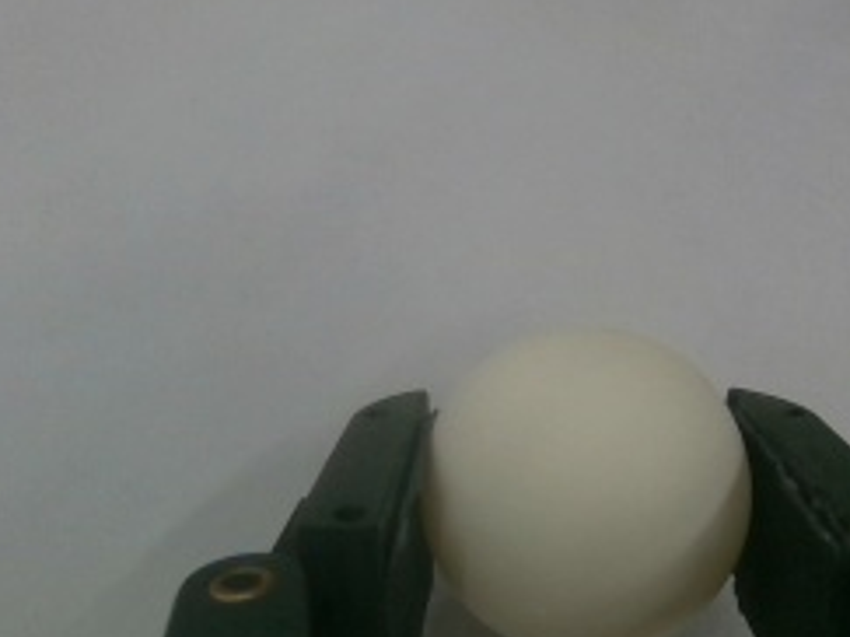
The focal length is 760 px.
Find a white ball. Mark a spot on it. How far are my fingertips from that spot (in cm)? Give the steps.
Where the fingertips would meet: at (572, 450), depth ~ 11.2 cm
White ball: at (589, 474), depth ~ 6.7 cm
Forward = object depth - fingertip depth = 6.7 - 11.2 = -4.5 cm
Right of the fingertips ~ -0.3 cm
Down from the fingertips ~ -0.1 cm
Straight-line distance = sqrt(forward**2 + right**2 + down**2) = sqrt((-4.5)**2 + (-0.3)**2 + (-0.1)**2) = 4.5 cm
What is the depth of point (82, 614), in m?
0.101
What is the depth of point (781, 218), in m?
0.158
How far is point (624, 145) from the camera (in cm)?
16.3
